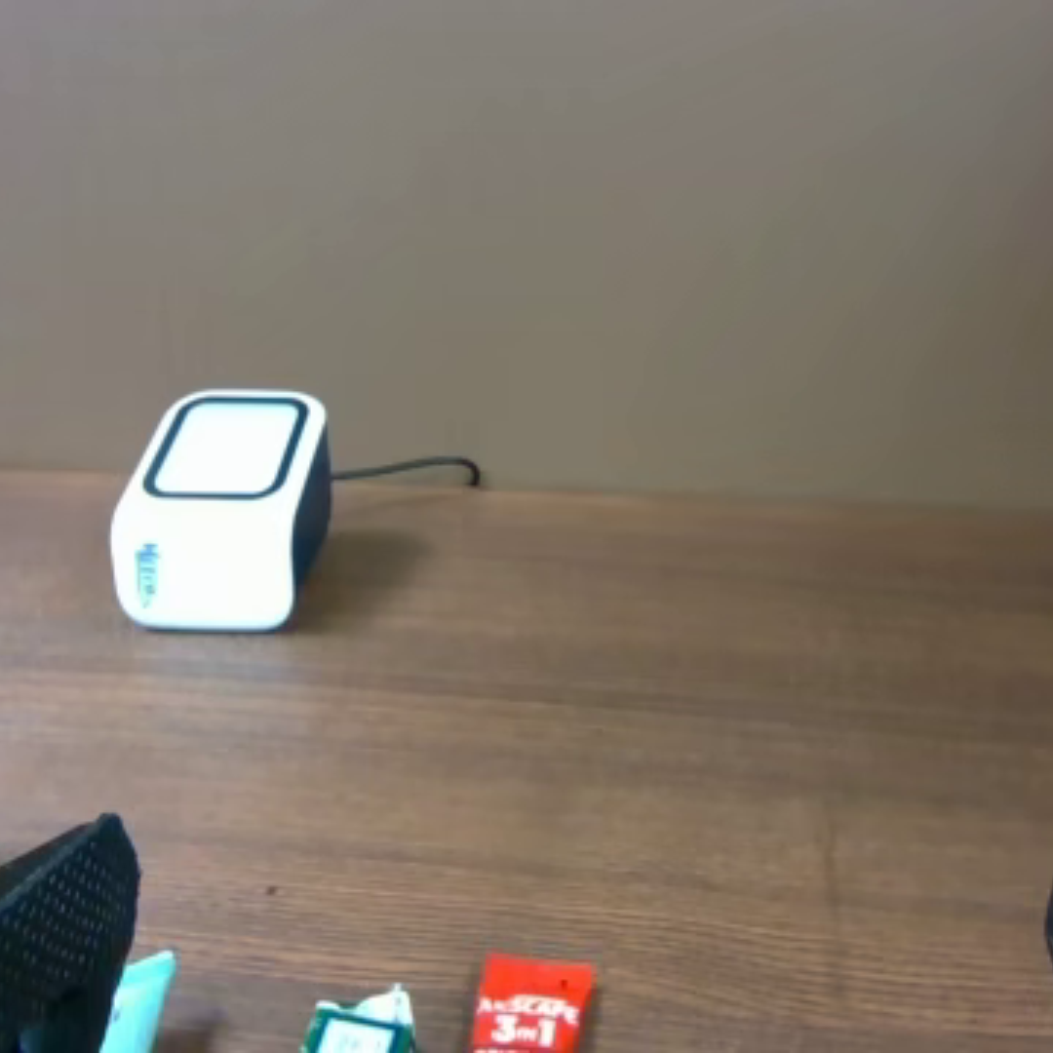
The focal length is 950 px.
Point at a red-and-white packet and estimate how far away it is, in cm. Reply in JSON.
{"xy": [533, 993], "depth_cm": 27.9}
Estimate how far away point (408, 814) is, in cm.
35.9
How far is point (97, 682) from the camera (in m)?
0.434
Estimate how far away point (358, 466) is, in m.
0.651
